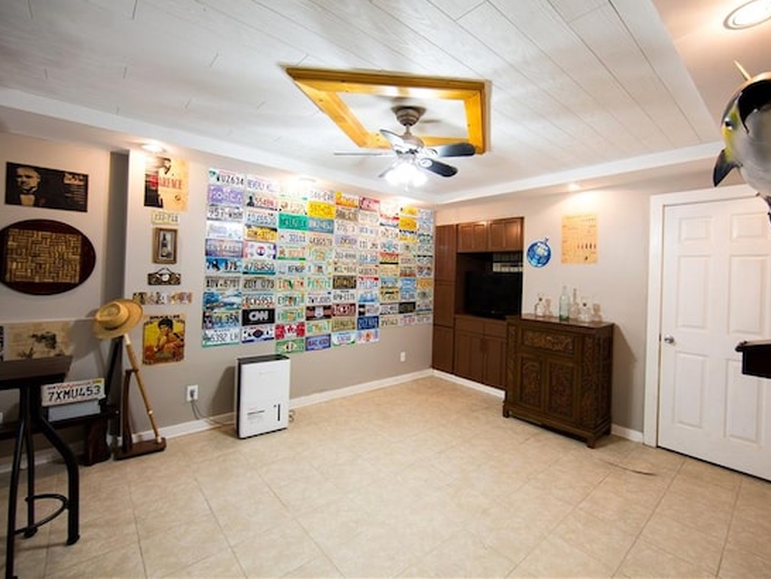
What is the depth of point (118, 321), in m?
2.719
